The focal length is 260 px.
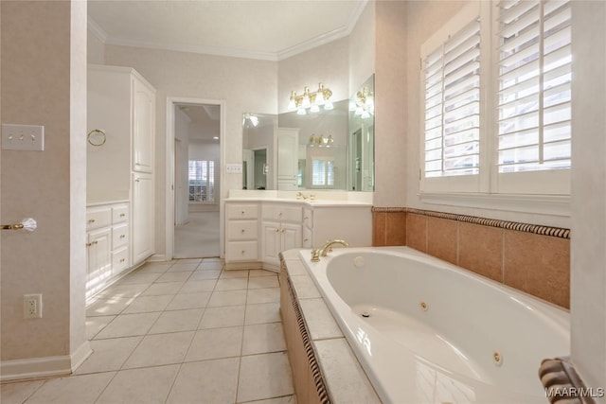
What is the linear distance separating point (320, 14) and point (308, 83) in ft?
2.40

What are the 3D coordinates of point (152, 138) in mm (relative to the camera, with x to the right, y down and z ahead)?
(-1824, -771, 3195)

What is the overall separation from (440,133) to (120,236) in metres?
2.85

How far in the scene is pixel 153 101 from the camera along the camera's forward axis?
320 cm

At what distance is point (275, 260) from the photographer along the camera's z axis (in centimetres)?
285

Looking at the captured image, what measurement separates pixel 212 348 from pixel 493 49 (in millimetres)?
2185

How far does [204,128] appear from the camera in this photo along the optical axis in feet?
23.1

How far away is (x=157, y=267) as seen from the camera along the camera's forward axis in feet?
10.1

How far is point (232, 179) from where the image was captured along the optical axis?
3.41 metres

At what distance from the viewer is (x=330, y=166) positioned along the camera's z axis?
122 inches

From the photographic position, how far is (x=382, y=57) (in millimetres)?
2189

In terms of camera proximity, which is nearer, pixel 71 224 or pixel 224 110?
pixel 71 224

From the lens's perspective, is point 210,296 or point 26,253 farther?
point 210,296

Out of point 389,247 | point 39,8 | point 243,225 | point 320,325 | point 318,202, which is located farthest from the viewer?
point 243,225

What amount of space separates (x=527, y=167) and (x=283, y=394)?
1.48 meters

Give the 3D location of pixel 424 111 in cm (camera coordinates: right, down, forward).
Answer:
(88, -66, 191)

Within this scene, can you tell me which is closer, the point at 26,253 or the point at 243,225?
the point at 26,253

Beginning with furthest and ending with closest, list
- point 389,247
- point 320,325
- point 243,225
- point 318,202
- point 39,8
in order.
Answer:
point 243,225, point 318,202, point 389,247, point 39,8, point 320,325

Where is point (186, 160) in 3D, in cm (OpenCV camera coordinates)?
(-291, -104, 655)

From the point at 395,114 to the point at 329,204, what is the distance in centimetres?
94

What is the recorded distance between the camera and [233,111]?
11.2 feet

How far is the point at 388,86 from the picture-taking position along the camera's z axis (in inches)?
86.3

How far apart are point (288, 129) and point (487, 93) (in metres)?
2.33
